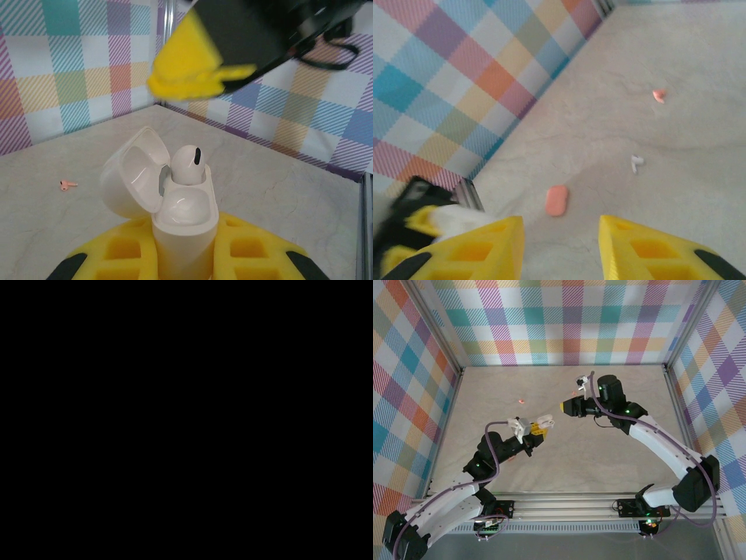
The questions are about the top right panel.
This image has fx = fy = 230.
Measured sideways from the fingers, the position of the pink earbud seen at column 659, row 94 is 7.7 in right.
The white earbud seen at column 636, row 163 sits 13.4 in from the gripper's fingertips.
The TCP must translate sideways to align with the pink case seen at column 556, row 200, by 0.1 in left.
